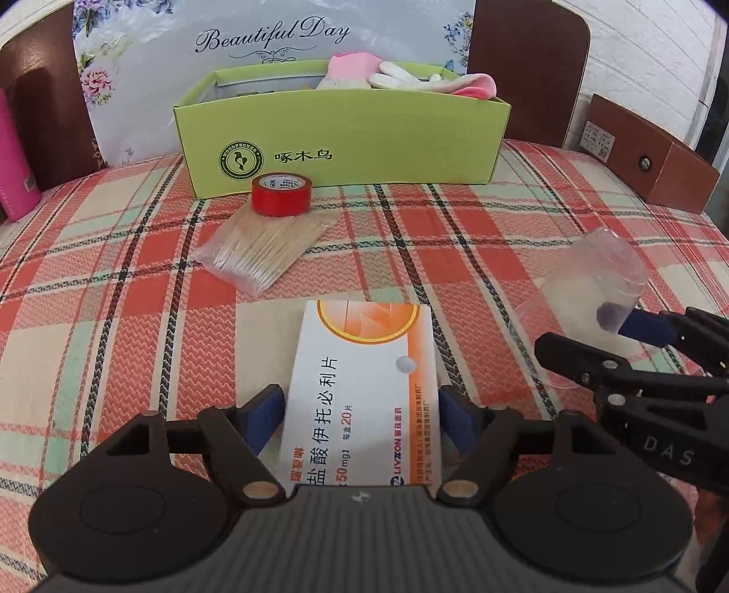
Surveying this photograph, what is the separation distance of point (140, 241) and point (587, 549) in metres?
0.299

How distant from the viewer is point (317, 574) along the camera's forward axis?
39 mm

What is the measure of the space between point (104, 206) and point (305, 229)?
0.736 ft

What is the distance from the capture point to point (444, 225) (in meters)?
0.257

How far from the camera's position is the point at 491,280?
0.221 meters

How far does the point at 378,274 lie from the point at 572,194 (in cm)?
28.5

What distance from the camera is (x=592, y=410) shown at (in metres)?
0.159

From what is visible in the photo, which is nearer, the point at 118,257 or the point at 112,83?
the point at 118,257

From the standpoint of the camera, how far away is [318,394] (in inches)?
5.38

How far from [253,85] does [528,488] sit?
0.419 metres

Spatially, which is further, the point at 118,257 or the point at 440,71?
the point at 440,71

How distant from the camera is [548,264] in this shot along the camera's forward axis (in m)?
0.241

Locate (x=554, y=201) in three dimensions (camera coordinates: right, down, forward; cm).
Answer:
(21.0, -11.5, 30.9)

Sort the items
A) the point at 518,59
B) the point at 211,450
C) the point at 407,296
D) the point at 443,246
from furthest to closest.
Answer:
the point at 518,59 > the point at 443,246 > the point at 407,296 > the point at 211,450

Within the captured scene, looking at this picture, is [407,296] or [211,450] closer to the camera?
[211,450]

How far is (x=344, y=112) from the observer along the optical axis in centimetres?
22.7

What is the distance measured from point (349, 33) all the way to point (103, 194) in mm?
326

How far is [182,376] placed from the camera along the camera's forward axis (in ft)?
0.534

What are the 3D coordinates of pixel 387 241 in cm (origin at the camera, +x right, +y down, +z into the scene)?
(2.0, -4.7, 23.6)

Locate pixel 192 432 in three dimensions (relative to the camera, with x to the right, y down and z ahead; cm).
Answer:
(-4.9, 3.6, 8.6)

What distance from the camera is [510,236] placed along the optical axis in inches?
10.13

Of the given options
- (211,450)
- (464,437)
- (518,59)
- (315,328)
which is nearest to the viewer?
(211,450)
